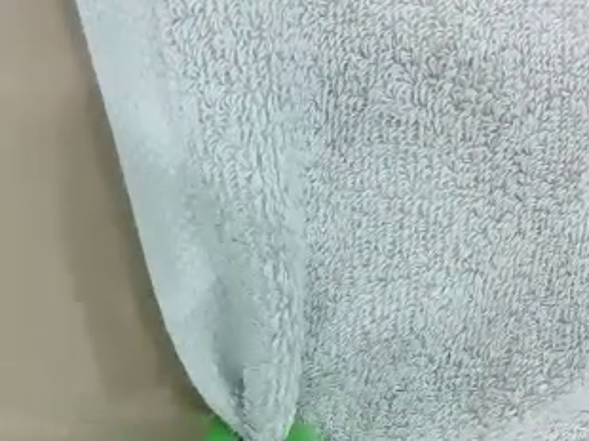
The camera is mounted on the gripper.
Operator: Camera distance of pixel (371, 82)? Roughly is fine. Tell me briefly.
Robot: From where the picture was taken, pixel (371, 82) is about 5 inches away.
Operator: What depth would a depth sensor at the camera report for pixel (430, 365)? Roughly is fine. Tell me briefly.
Robot: Measured from the camera, pixel (430, 365) is 6 inches away.
Operator: Estimate how far from the lens pixel (411, 82) is. Roughly is fine. Tell me briefly.
Robot: Looking through the camera, pixel (411, 82) is about 5 inches away.
Operator: What's the depth of pixel (405, 242) in this frame? Roughly is fine. Tell me briefly.
Robot: Pixel (405, 242) sits 5 inches from the camera.
Operator: What is the depth value of pixel (228, 109)? Roughly is fine. Tell me briefly.
Robot: The z-distance from the camera to pixel (228, 109) is 5 inches.
